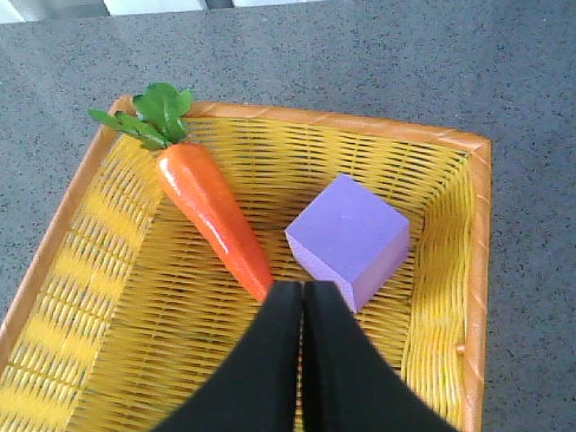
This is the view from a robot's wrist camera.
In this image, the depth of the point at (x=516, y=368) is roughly 40 centimeters.
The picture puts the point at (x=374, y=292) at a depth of 42 centimeters.
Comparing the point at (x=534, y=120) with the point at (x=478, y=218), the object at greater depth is the point at (x=534, y=120).
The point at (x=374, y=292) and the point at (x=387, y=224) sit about 6 centimeters from each other.
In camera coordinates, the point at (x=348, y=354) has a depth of 8 centimeters.
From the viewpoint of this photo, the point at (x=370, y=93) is 52 centimeters away.
